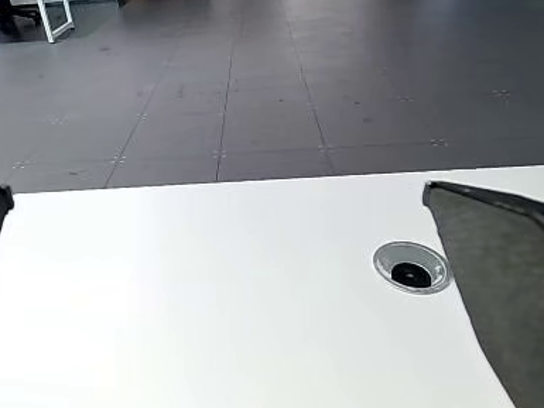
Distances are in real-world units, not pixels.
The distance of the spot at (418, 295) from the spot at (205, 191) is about 27 cm.
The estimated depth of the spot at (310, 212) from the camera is 48 cm.
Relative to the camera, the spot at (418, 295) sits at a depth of 37 cm.
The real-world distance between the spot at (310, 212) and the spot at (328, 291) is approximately 12 cm.
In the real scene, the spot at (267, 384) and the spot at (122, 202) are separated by 30 cm, point to point.
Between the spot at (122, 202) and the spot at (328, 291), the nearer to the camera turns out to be the spot at (328, 291).
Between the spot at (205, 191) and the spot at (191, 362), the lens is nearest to the spot at (191, 362).
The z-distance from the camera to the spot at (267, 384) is 31 cm.
